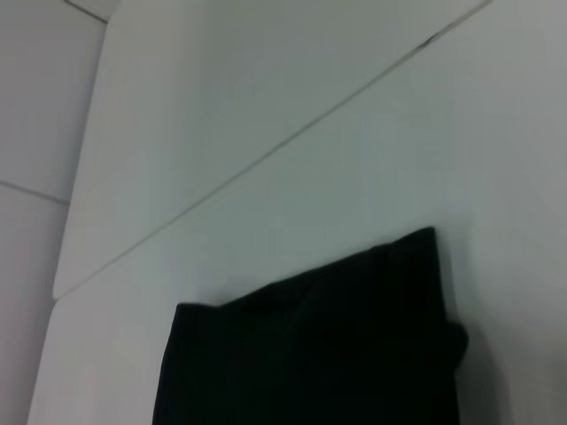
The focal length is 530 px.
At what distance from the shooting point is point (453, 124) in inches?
12.00

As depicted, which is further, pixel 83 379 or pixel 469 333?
pixel 83 379

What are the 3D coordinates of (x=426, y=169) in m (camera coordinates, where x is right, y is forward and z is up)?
(0.079, 0.310, 0.026)

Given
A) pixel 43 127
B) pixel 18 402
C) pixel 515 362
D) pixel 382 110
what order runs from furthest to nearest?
1. pixel 43 127
2. pixel 18 402
3. pixel 382 110
4. pixel 515 362

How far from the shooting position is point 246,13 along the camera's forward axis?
58.0 cm

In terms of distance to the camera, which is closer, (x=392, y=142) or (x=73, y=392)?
(x=392, y=142)

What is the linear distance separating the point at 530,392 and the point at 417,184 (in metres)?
0.128

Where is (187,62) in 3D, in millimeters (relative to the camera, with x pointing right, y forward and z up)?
(-129, 681, 191)

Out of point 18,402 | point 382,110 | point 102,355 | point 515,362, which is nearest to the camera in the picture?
point 515,362

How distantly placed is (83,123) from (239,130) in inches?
23.64

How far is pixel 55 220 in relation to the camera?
92.0 cm

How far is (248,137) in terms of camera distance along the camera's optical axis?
1.616ft

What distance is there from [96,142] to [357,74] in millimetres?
639

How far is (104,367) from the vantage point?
602 millimetres

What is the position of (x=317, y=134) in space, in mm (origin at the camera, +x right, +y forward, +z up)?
(22, 408, 61)

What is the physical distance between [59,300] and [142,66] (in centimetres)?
37.3

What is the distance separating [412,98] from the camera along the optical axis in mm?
338

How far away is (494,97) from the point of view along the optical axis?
0.945 ft

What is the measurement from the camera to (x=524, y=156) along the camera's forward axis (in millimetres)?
264

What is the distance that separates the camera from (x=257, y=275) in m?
0.414

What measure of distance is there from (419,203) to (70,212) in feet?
2.434

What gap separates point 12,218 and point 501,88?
815mm

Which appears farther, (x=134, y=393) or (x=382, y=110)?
(x=134, y=393)
